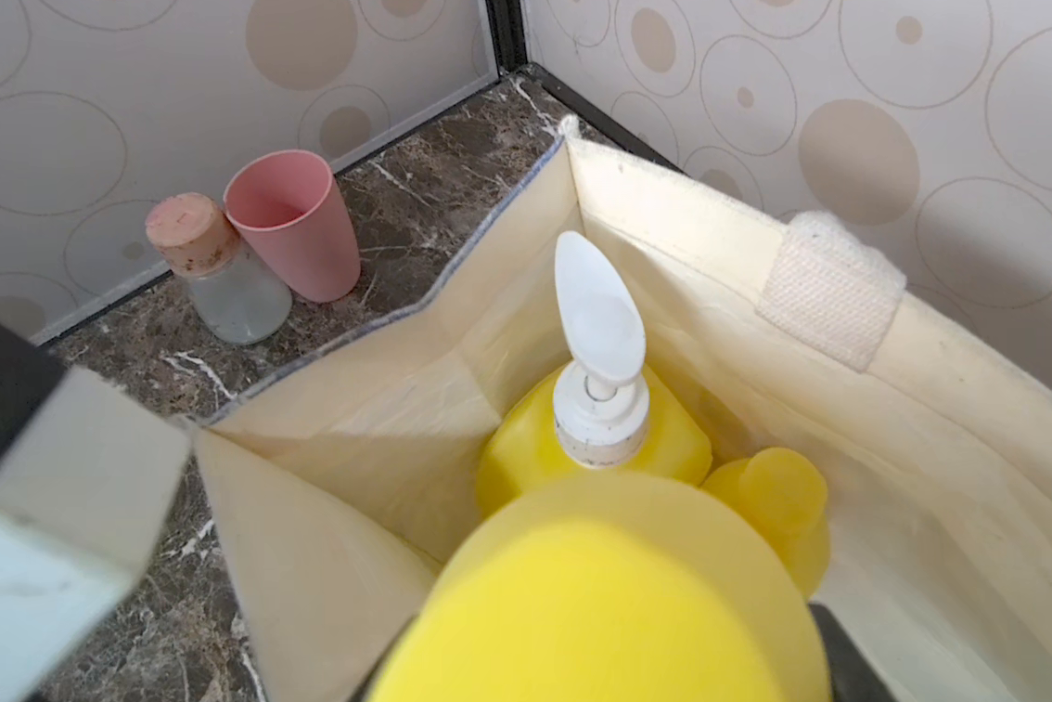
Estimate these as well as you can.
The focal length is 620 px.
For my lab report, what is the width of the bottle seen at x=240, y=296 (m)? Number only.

0.052

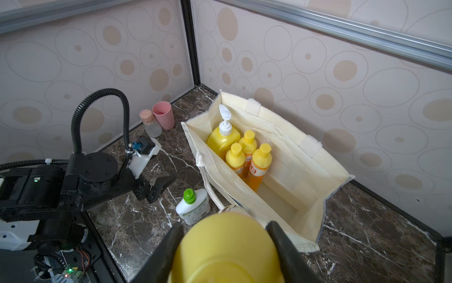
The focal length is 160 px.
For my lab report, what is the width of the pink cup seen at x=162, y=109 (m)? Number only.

0.071

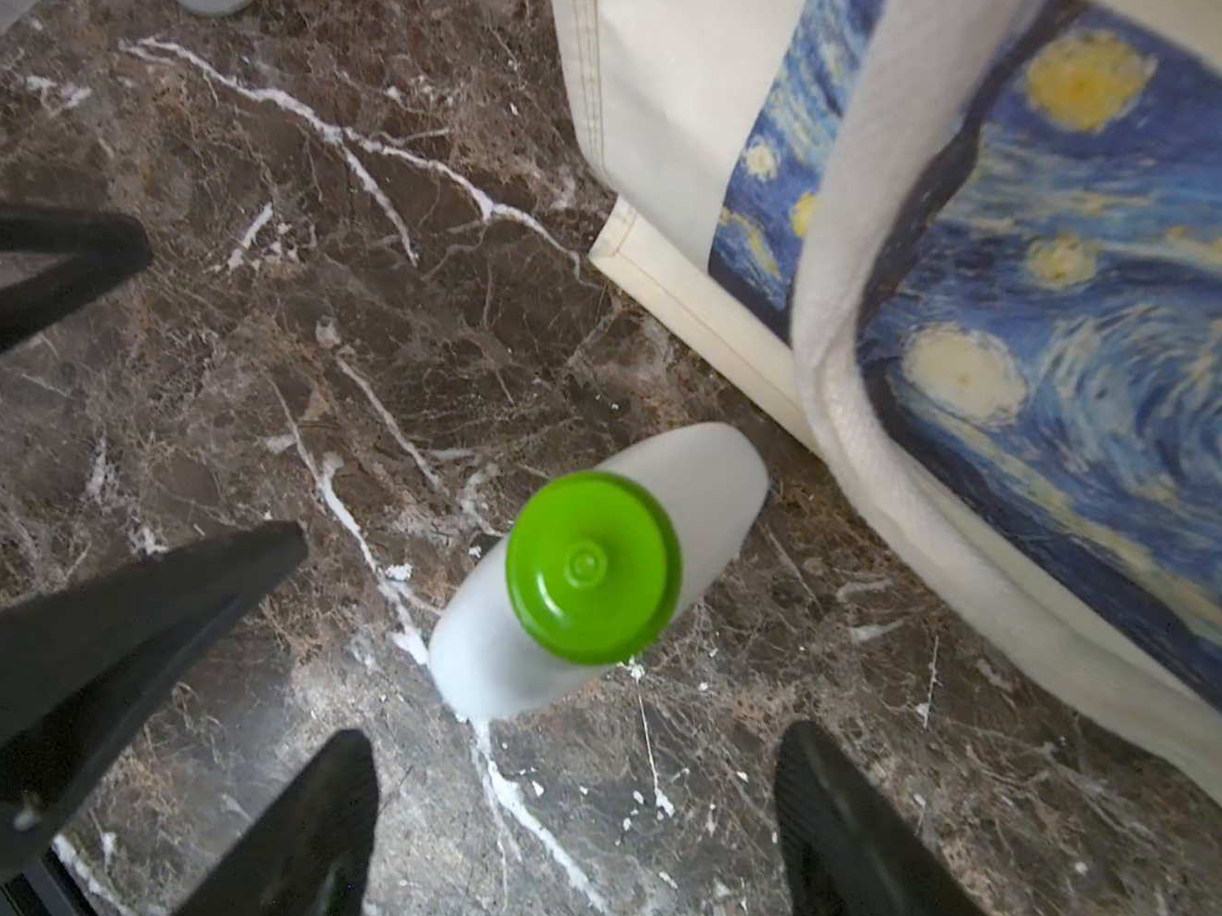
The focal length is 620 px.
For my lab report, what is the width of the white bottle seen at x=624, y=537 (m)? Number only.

0.025

